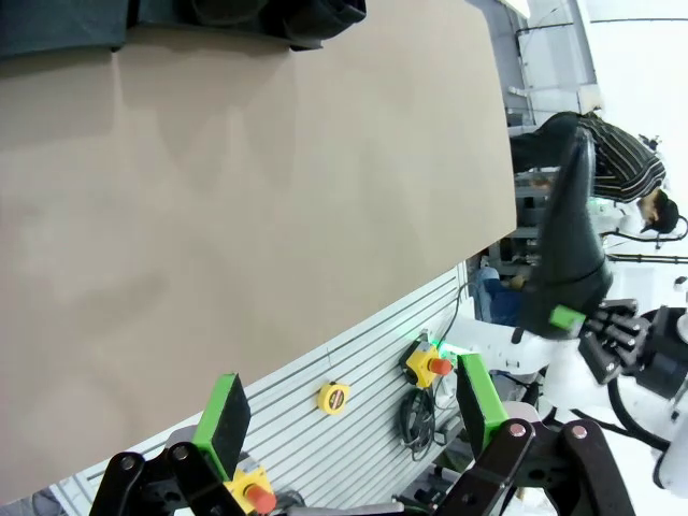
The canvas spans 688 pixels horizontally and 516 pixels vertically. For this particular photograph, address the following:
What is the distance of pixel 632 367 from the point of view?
315 mm

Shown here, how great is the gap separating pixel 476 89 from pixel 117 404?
876 millimetres

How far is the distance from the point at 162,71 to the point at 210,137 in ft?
0.290

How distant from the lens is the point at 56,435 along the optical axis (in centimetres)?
27.2

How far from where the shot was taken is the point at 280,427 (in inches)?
25.24

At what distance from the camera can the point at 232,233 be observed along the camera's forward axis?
0.409 m

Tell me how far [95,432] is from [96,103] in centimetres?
31.4

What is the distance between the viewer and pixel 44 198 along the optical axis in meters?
0.266

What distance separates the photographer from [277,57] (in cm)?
42.8

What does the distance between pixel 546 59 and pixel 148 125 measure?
12.764ft

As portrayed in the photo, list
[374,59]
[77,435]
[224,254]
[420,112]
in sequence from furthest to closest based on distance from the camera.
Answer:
[420,112] > [374,59] > [224,254] > [77,435]

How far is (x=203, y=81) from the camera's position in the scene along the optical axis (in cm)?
36.5

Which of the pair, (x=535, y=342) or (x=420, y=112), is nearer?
(x=420, y=112)

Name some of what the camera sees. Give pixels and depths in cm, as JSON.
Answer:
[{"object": "bare table", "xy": [238, 194], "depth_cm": 41.0}]

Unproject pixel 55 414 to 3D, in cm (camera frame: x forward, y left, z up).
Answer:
(27.4, 27.2, -14.0)

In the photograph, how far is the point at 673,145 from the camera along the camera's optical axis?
2.374 m

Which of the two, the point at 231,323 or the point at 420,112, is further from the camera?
the point at 420,112

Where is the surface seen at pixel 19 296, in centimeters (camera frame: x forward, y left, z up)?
(25.3, 28.2, -2.7)
